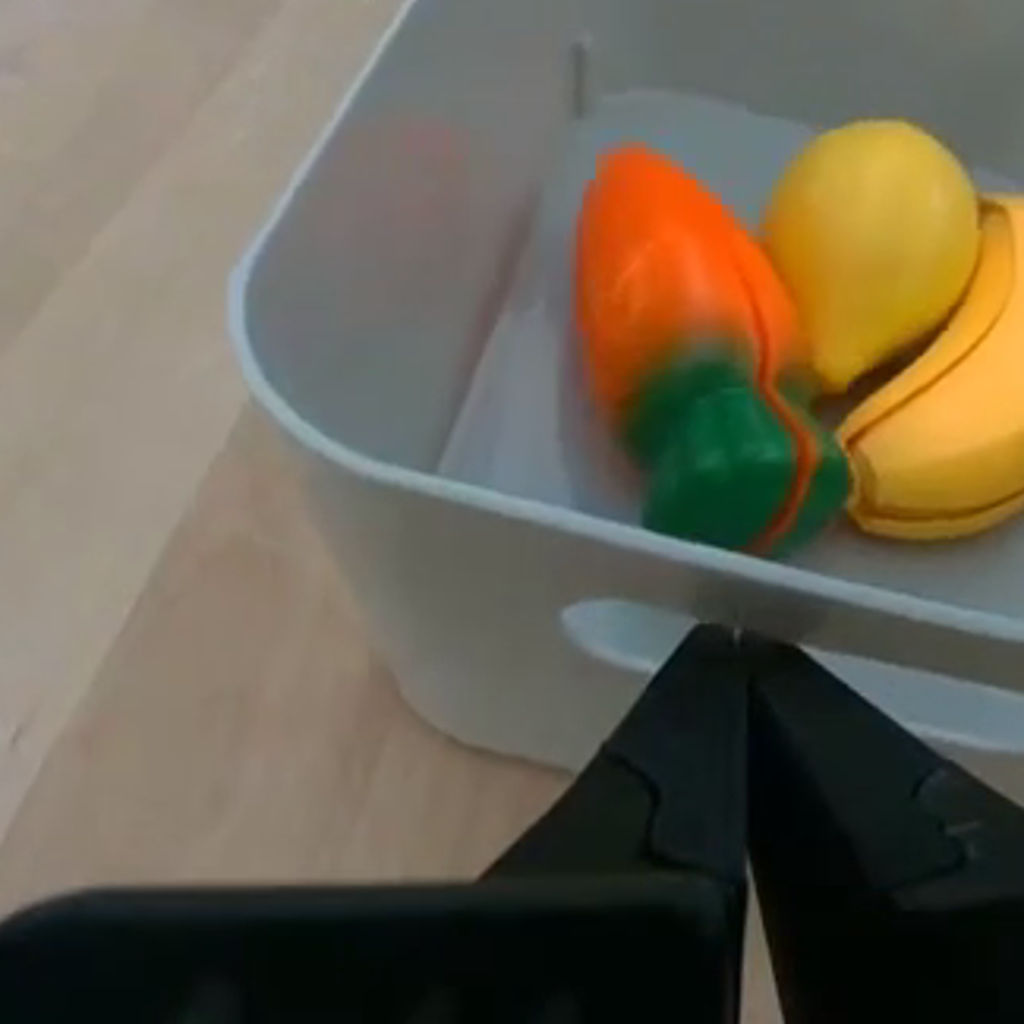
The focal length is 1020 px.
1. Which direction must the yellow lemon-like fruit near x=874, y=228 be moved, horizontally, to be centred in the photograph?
Left
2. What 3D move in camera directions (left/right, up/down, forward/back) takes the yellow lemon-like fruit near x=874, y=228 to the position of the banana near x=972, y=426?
2 centimetres right, then 4 centimetres down, then 1 centimetre back
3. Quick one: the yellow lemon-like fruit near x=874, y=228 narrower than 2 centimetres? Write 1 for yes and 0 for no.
0
